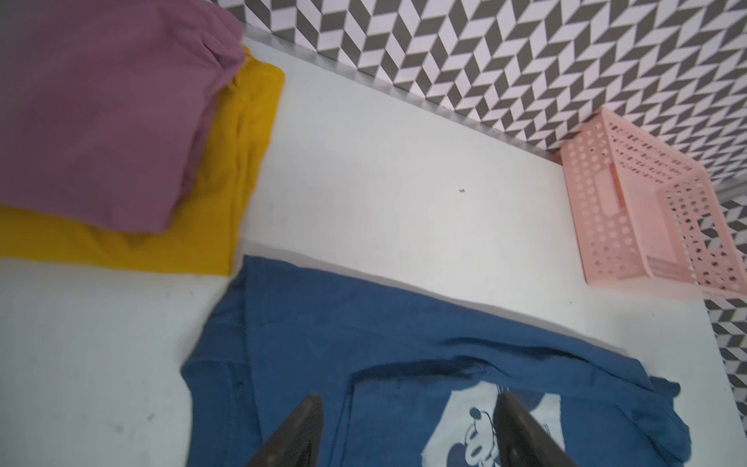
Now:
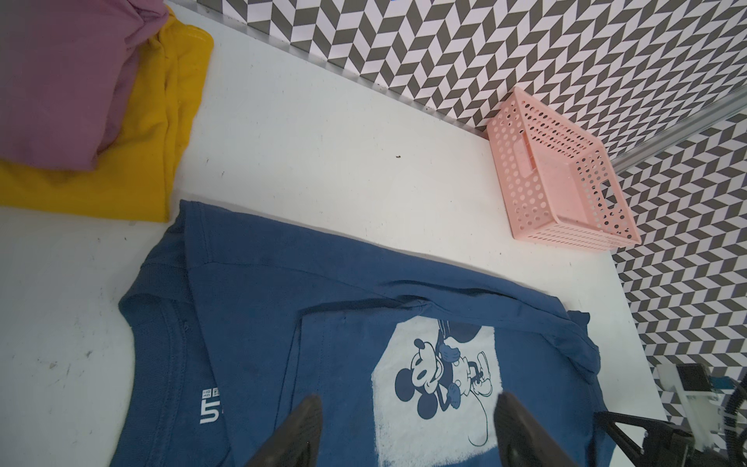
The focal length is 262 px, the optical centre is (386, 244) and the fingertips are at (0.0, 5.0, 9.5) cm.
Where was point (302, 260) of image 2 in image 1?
[357, 317]
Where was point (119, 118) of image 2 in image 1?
[194, 168]
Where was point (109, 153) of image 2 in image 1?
[183, 208]
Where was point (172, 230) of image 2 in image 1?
[235, 284]
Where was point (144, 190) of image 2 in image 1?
[211, 244]
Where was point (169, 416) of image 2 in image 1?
out of view
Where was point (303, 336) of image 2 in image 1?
[354, 405]
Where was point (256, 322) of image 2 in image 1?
[308, 388]
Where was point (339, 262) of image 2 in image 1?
[395, 318]
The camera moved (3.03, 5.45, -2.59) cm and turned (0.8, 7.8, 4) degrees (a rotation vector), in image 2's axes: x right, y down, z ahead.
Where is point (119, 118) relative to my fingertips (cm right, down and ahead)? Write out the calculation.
Same point in image 1: (194, 168)
Lens distortion: small
Without the rotation = (194, 168) rotated by (-0.8, -7.8, -4) degrees = (128, 179)
Parallax in y = 179 − 118 = 61 px
Pixels from centre = 179 − 244 = -65 px
Depth = (focal length × move down − pixels from centre × move ahead) ÷ parallax = (262 × 5.45 − (-65) × (-2.59)) ÷ 61 = (1427.9 − 168.35) ÷ 61 = 1259.55 ÷ 61 = 20.6 cm
Right of the camera ≈ -21.2 cm
Down from the camera ≈ -9.4 cm
Offset = (right, down, depth) − fingertips = (-21.2, -9.4, 20.6) − (0.0, 5.0, 9.5) = (-21.2, -14.4, 11.1) cm
Is that point where the fingertips would close? no
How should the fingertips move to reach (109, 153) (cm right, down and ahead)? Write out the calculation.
Same point in image 1: (183, 208)
Lens distortion: small
Without the rotation = (183, 208) rotated by (-0.8, -7.8, -4) degrees = (117, 225)
Parallax in y = 225 − 153 = 72 px
Pixels from centre = 225 − 244 = -19 px
Depth = (focal length × move down − pixels from centre × move ahead) ÷ parallax = (262 × 5.45 − (-19) × (-2.59)) ÷ 72 = (1427.9 − 49.21) ÷ 72 = 1378.69 ÷ 72 = 19.1 cm
Right of the camera ≈ -20.3 cm
Down from the camera ≈ -6.3 cm
Offset = (right, down, depth) − fingertips = (-20.3, -6.3, 19.1) − (0.0, 5.0, 9.5) = (-20.3, -11.3, 9.6) cm
Is that point where the fingertips would close? no
